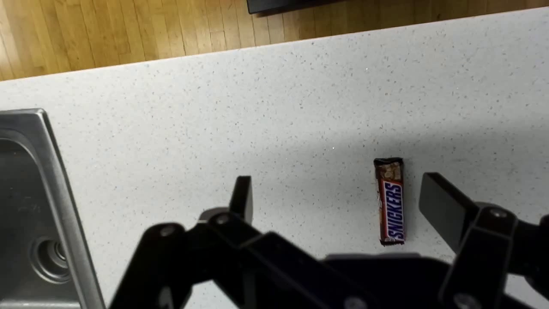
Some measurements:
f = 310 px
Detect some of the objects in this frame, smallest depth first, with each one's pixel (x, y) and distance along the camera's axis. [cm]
black object: [254, 269], 9.0 cm
snickers candy bar: [388, 172], 37.2 cm
stainless steel sink: [45, 260], 70.5 cm

